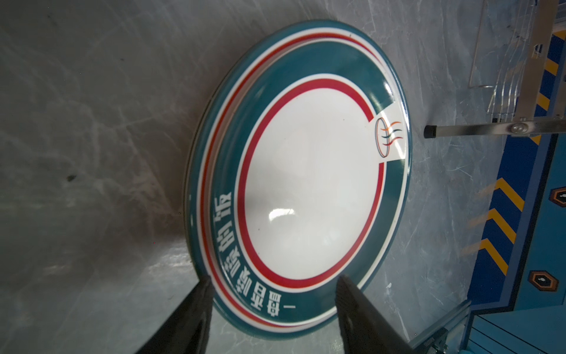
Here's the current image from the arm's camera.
> Fingertips to the plate located at 297,178, what's the distance (centimetres)? Number only.
6.5
